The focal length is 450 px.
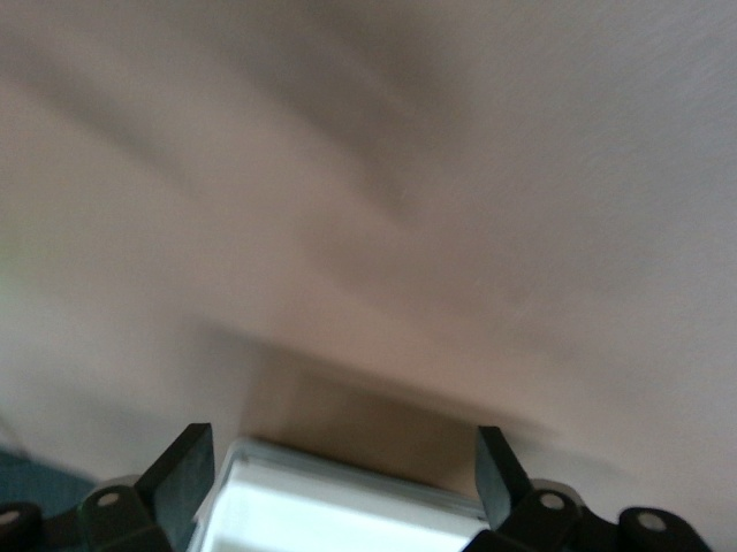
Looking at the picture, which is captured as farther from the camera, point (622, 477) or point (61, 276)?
point (622, 477)

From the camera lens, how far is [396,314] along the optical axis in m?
0.258

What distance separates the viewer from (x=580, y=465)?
364 mm

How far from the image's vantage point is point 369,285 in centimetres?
24.3

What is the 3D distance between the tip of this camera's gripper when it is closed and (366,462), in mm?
303

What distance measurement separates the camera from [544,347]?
25.8 cm

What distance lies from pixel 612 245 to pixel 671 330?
0.238ft

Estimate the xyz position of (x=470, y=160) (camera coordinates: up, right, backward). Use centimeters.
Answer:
(4.8, 3.9, -17.7)

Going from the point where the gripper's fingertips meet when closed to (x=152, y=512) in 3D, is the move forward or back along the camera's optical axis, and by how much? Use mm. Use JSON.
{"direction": "back", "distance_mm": 52}

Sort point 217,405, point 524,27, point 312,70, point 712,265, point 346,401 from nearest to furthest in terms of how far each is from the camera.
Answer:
point 524,27
point 312,70
point 712,265
point 346,401
point 217,405

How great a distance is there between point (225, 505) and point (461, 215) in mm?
349

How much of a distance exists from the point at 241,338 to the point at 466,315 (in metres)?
0.156

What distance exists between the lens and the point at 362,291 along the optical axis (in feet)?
0.812

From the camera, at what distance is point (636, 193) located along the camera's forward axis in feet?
0.574

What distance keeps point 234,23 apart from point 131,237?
0.143 metres

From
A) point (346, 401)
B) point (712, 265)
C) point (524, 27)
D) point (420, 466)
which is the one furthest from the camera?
point (420, 466)

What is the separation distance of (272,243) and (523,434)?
24.4cm

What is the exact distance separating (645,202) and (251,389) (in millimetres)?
304

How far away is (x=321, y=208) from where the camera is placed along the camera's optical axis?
209 millimetres

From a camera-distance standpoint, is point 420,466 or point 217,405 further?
point 420,466

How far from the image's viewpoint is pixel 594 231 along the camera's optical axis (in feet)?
0.628

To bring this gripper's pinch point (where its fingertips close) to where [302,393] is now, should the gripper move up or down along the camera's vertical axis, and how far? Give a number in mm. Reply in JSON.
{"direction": "down", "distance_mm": 27}

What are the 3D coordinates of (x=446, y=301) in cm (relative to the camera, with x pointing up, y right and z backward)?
(-1.1, 4.0, -24.2)

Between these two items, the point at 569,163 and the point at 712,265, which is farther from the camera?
the point at 712,265

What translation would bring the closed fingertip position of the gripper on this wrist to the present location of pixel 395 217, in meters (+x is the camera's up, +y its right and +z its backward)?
(0.091, 0.021, -0.040)

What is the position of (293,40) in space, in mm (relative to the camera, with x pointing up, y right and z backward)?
(84, -27, -154)

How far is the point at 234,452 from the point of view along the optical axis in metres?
0.423
